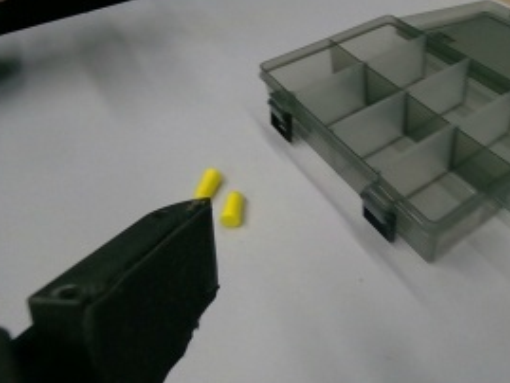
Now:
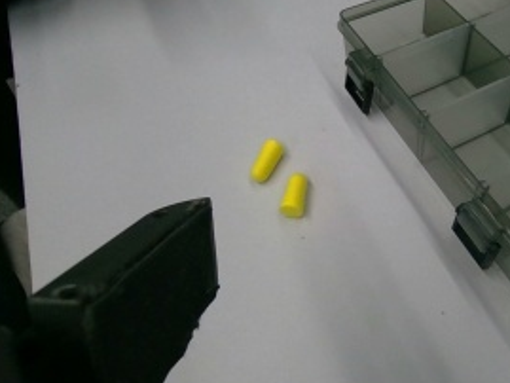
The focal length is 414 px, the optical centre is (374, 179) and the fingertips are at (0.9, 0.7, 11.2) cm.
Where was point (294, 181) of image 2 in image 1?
[231, 198]
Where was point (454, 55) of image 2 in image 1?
[356, 89]
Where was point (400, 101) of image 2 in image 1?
[315, 126]
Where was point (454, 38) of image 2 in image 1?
[352, 75]
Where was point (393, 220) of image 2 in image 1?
[316, 218]
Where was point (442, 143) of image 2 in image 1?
[348, 150]
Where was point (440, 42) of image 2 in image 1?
[342, 78]
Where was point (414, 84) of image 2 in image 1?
[326, 113]
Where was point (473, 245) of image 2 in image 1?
[376, 221]
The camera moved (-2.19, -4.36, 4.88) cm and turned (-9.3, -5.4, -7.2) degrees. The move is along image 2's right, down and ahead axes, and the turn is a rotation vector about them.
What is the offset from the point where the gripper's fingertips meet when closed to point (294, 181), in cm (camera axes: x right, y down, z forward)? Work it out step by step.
Match in image 1: (231, 198)
Lens distortion: small
Corrected for the turn = (231, 198) rotated by (9.3, 5.4, 7.2) degrees = (275, 116)
Disparity in y = 116 − 181 = -65 px
Pixels from centre = 116 − 179 = -63 px
Depth = (focal length × move down − pixels from centre × move ahead) / disparity = (414 × (-4.36) − (-63) × 4.88) / (-65) = (-1805.04 − (-307.44)) / (-65) = -1497.6 / (-65) = 23.0 cm
Right of the camera = (x − centre x) × depth / focal length = (294 − 374) × 23.0 / 414 = -4.4 cm
Down from the camera = (y − centre y) × depth / focal length = (181 − 179) × 23.0 / 414 = 0.1 cm
From the fingertips = (right, down, depth) − fingertips = (-4.4, 0.1, 23.0) − (0.9, 0.7, 11.2) = (-5.3, -0.6, 11.8) cm
Would closing now pinch that exact spot? no
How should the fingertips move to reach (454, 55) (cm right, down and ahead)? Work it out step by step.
Match in image 1: (356, 89)
Lens distortion: small
Corrected for the turn = (356, 89) rotated by (9.3, 5.4, 7.2) degrees = (412, 16)
Disparity in x = 412 − 454 = -42 px
Pixels from centre = 412 − 374 = 38 px
Depth = (focal length × move right − pixels from centre × move ahead) / disparity = (414 × (-2.19) − 38 × 4.88) / (-42) = (-906.66 − 185.44) / (-42) = -1092.1 / (-42) = 26.0 cm
Right of the camera = (x − centre x) × depth / focal length = (454 − 374) × 26.0 / 414 = 5.0 cm
Down from the camera = (y − centre y) × depth / focal length = (55 − 179) × 26.0 / 414 = -7.8 cm
From the fingertips = (right, down, depth) − fingertips = (5.0, -7.8, 26.0) − (0.9, 0.7, 11.2) = (4.1, -8.5, 14.8) cm
Would closing now pinch that exact spot? no
